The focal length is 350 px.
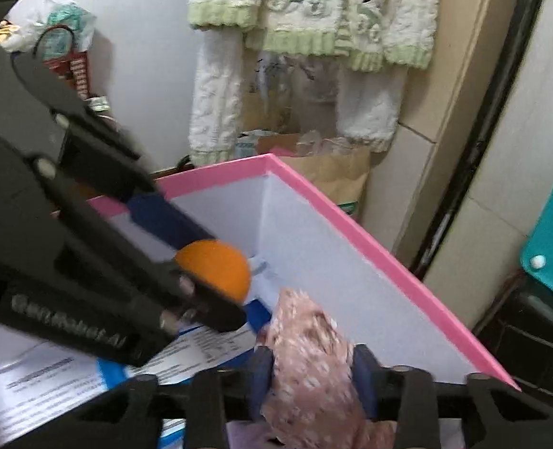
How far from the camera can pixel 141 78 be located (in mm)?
1141

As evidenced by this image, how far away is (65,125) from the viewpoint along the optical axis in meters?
0.119

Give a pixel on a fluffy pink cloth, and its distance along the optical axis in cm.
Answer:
[312, 354], 12.2 cm

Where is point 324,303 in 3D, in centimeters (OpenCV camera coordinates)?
(3.0, 5.0, 22.2)

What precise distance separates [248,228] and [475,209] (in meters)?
0.705

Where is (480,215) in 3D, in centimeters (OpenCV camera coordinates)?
(48.8, -3.5, 76.2)

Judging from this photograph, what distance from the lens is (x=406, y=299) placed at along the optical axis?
162mm

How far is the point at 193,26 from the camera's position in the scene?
0.592 metres

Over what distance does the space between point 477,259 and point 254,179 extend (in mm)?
774

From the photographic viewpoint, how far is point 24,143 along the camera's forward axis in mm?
91

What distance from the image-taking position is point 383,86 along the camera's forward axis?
0.892 meters

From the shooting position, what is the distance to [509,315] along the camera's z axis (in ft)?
1.791

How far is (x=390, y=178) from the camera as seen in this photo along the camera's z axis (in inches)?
42.56

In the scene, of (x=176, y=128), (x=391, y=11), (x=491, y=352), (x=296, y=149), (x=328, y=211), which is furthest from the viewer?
(x=176, y=128)

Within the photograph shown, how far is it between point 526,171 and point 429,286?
45.3cm

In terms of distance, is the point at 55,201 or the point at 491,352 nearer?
the point at 55,201

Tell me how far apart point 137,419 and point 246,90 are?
2.697 ft

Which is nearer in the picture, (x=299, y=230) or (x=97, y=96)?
(x=299, y=230)
